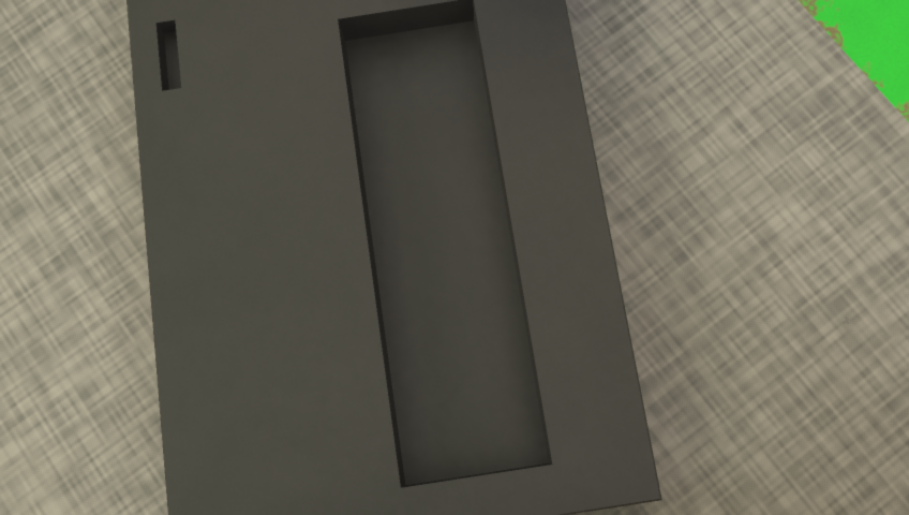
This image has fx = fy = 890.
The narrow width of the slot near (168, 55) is 6mm.
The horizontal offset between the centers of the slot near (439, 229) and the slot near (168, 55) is 97mm.
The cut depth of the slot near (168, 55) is 7mm.
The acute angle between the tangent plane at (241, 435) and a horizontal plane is 0 degrees.
